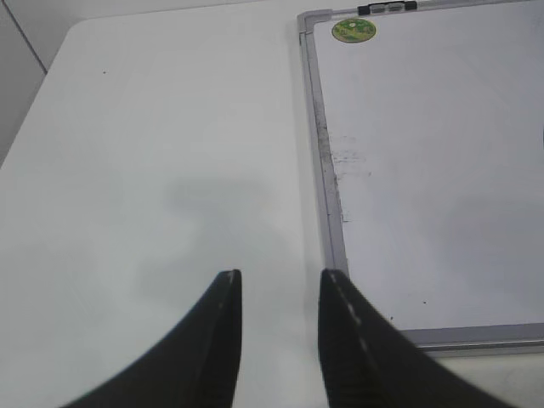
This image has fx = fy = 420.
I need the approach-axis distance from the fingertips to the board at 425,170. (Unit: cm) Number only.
27.6
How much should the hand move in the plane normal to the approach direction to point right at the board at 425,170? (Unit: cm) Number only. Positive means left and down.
(-14.0, 4.8)
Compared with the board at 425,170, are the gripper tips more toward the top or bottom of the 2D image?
bottom
